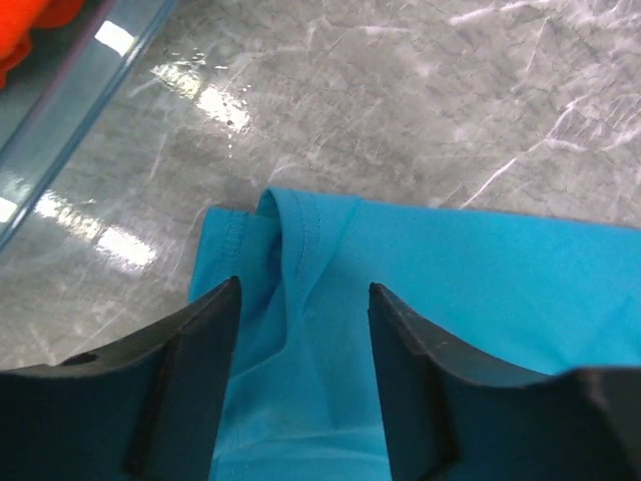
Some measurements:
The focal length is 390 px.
1. Along the direction of approach, how far does the teal cloth @ (x=537, y=291) lie ahead of the tips?
about 41 mm
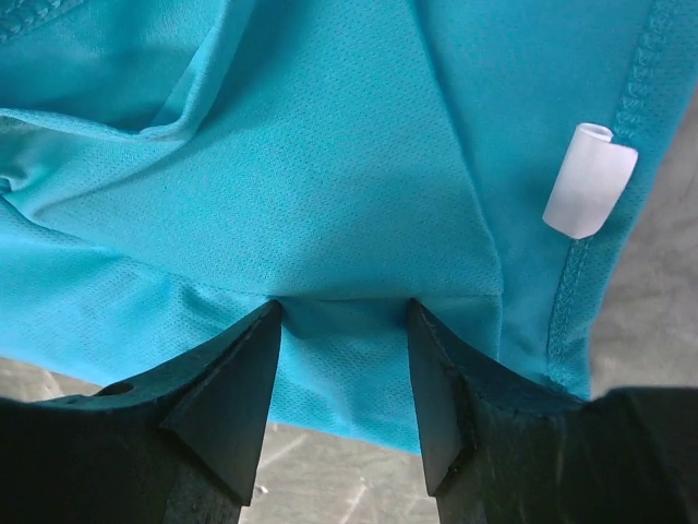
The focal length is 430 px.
2. Along the direction of approach, how far does the small white tag @ (x=597, y=168) lie ahead of the tips?
about 7 mm
